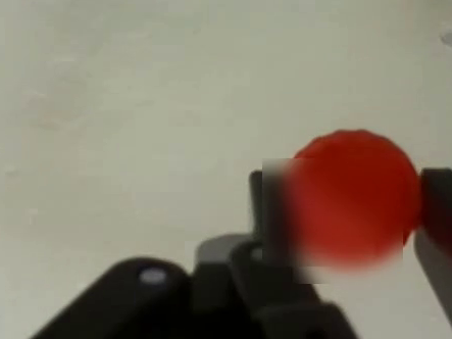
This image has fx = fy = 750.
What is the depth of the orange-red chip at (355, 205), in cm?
15.8
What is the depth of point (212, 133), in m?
0.400
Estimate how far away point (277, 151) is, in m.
0.396
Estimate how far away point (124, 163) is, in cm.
39.9
